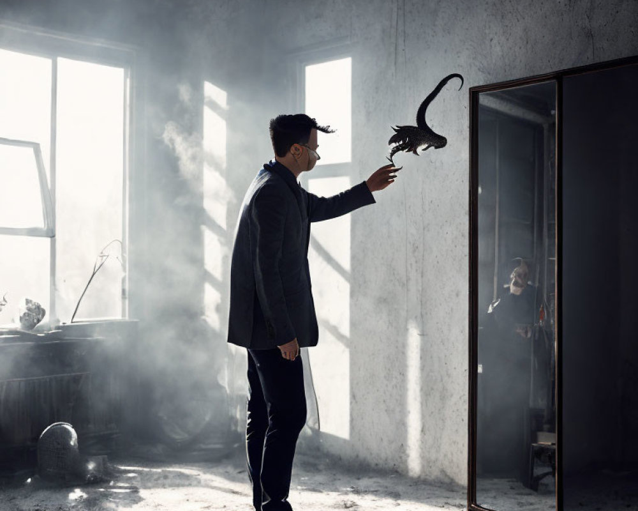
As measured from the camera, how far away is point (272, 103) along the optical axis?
430 cm

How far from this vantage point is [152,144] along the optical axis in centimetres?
447

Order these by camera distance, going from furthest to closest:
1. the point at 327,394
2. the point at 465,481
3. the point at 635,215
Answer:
the point at 327,394 → the point at 465,481 → the point at 635,215

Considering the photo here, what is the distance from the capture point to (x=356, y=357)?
3869mm

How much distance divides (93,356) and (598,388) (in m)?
2.84

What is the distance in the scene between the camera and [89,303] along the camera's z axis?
4312mm

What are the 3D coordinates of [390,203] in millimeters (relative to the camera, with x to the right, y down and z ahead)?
(380, -277, 3732)

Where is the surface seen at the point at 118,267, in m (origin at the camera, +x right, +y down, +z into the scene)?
(-1.26, 0.08, 4.41)

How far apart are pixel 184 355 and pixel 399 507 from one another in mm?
1799

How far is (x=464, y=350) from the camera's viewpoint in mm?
3424

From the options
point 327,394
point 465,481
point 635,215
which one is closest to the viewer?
point 635,215

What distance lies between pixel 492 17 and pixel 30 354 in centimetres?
302

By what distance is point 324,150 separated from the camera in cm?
410

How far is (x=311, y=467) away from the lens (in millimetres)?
3906

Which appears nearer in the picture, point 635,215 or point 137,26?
point 635,215

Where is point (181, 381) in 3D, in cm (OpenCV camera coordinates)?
(-87, 79, 440)

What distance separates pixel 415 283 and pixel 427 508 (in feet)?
3.59

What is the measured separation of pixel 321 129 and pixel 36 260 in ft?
7.31

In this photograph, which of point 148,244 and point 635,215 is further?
point 148,244

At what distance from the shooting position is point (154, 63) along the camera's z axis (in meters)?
4.48

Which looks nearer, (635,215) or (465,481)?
(635,215)

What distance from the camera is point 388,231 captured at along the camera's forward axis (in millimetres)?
3742

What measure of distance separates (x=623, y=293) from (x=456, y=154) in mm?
1164
